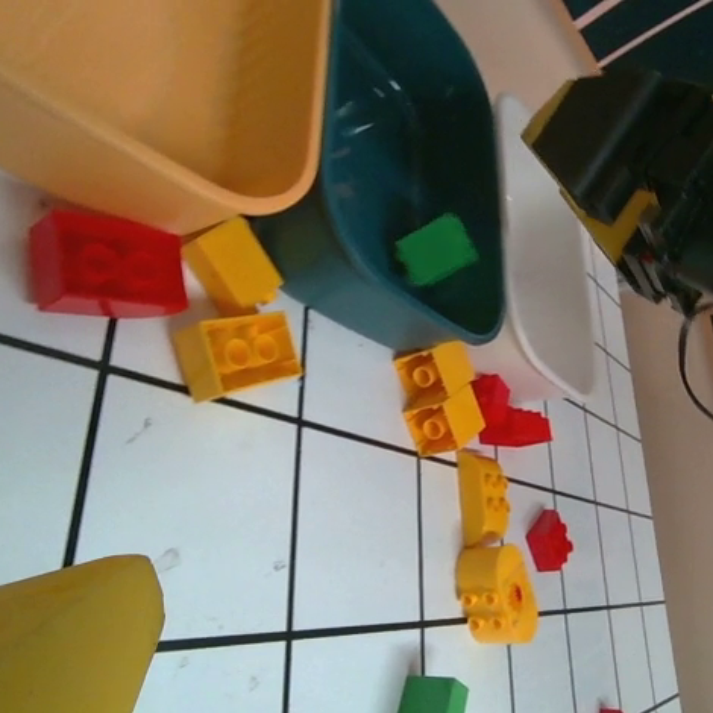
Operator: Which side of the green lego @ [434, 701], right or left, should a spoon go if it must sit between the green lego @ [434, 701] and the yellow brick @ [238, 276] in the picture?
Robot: Left
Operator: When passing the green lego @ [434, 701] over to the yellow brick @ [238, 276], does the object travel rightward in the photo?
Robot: No
